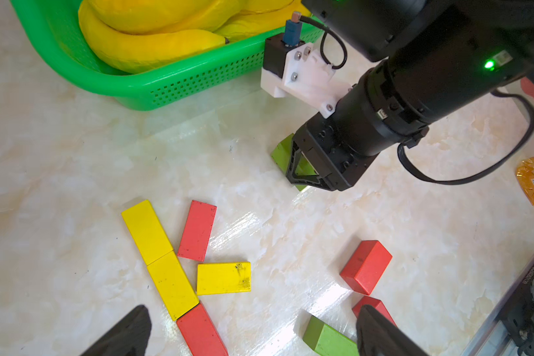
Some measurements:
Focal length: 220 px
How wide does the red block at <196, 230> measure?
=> 2.9 cm
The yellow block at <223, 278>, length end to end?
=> 5.9 cm
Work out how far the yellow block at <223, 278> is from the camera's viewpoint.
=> 24.4 cm
